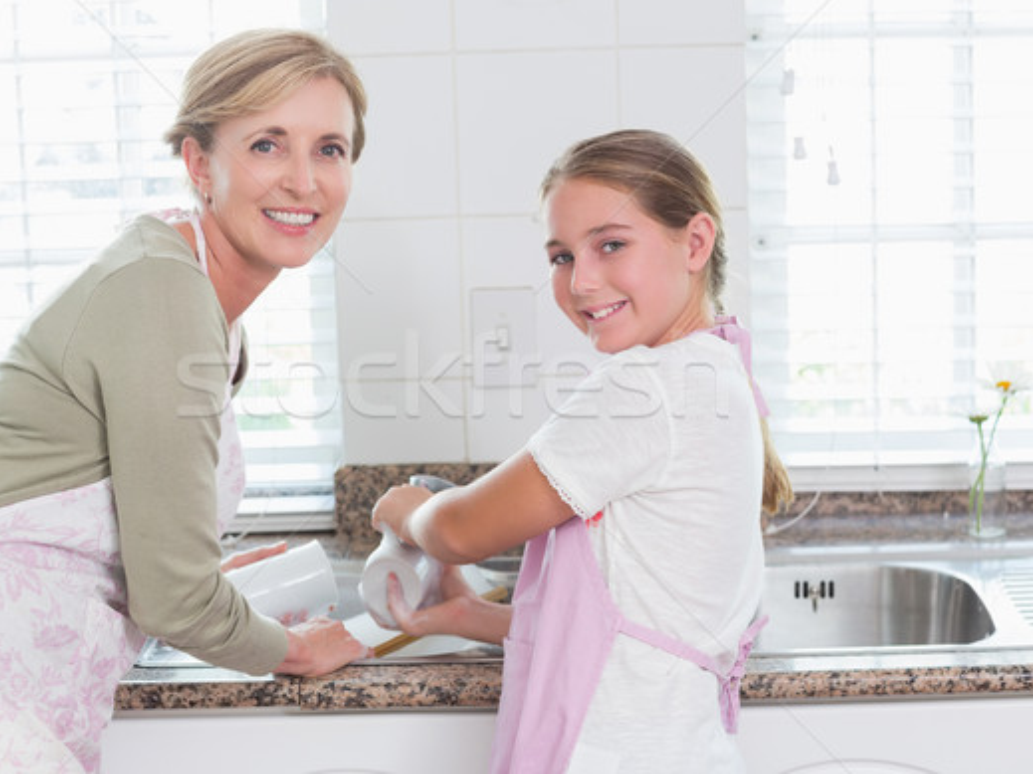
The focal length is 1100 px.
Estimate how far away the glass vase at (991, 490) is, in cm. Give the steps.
Edge pixels: (990, 456), (990, 539)
Actual size ≈ 12.3 cm
Size in the image = 539 - 456 = 83 px
Depth = focal length × actual size / size in the image = 1100 × 12.3 / 83 = 163.0 cm
